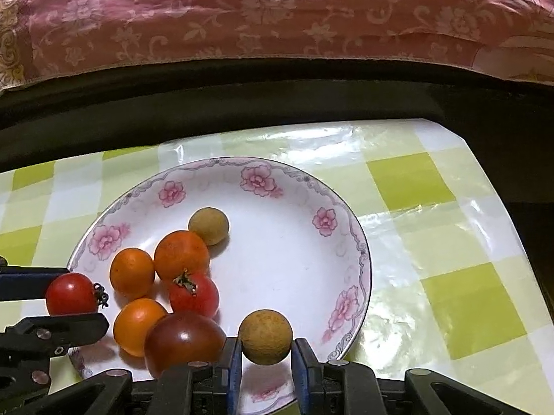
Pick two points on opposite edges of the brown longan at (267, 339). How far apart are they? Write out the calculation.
Real span: about 2.2 cm
Endpoints: (258, 310), (274, 363)
Apparent span = sqrt((274 - 258)^2 + (363 - 310)^2) = 55 px
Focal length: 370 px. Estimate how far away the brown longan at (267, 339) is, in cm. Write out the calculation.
Depth = focal length * real span / apparent span = 370 * 2.2 / 55 = 14.8 cm
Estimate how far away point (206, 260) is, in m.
0.220
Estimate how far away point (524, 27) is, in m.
0.233
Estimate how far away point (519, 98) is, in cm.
28.1
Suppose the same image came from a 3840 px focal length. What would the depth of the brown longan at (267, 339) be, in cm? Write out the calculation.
Depth = focal length * real span / apparent span = 3840 * 2.2 / 55 = 153.6 cm
